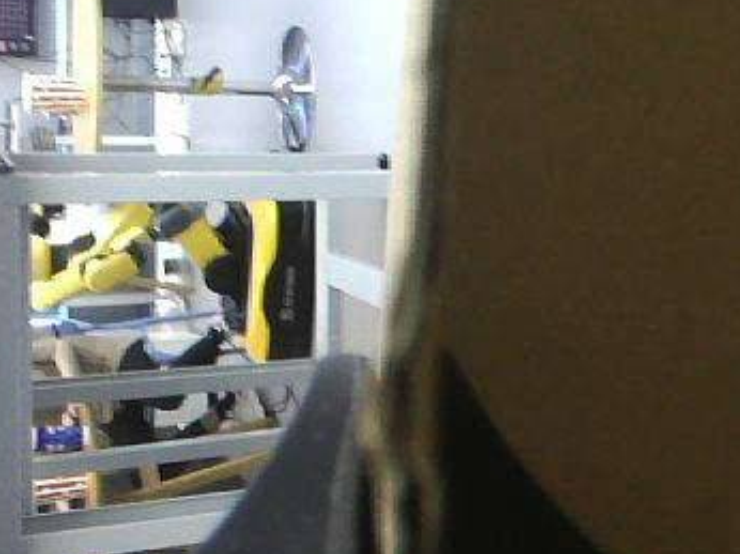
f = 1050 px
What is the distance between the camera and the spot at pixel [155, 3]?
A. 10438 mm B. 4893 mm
B
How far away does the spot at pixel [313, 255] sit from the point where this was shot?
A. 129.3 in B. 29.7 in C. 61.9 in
A
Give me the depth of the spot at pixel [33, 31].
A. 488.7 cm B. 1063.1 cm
A
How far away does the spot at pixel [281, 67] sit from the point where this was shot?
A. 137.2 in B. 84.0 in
A
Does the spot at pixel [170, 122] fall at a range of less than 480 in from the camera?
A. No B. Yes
B
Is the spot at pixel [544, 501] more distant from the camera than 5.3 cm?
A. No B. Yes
B
